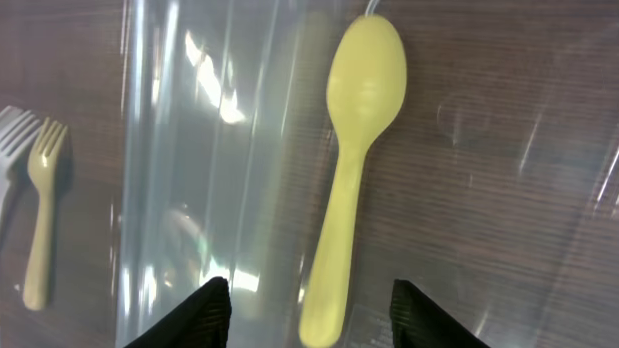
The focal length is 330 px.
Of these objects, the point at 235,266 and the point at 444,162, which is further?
the point at 235,266

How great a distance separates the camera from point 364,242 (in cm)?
16.3

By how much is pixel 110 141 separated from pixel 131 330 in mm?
136

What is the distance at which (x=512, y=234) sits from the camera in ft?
0.460

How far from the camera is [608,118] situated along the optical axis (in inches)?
4.87

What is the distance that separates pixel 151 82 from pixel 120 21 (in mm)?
44

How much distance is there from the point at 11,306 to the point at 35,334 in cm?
3.5

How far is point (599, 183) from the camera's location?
127 mm

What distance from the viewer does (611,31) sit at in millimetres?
120

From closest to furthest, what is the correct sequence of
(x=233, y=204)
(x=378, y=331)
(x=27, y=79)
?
(x=378, y=331)
(x=233, y=204)
(x=27, y=79)

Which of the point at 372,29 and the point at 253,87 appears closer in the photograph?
the point at 372,29

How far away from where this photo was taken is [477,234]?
14.5cm

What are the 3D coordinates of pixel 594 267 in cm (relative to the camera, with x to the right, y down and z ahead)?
(11.7, 3.8, 13.1)

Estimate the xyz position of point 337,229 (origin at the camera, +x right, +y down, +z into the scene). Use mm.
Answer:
(14, 27, 158)

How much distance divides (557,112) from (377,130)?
7.1cm

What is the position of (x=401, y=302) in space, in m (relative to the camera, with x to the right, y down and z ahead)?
(0.024, 0.034, 0.084)

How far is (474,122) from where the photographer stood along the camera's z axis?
139mm

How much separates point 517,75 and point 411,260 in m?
0.093

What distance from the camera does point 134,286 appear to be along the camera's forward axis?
0.739ft

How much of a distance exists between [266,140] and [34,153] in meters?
0.193

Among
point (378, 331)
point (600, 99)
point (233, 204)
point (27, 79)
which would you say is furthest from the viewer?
point (27, 79)

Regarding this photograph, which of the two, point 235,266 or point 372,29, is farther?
point 235,266

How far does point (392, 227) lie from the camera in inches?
6.20
